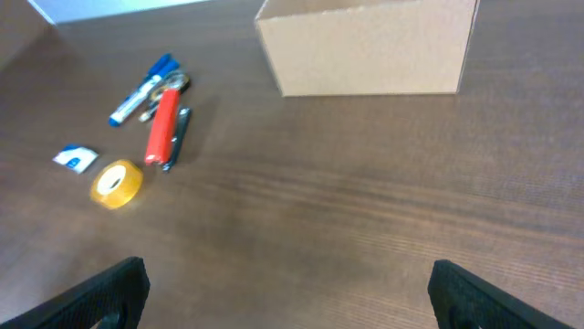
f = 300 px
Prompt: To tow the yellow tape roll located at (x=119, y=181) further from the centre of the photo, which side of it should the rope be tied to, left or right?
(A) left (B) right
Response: (A)

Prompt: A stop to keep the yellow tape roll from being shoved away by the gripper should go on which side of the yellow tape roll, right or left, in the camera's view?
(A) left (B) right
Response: (A)

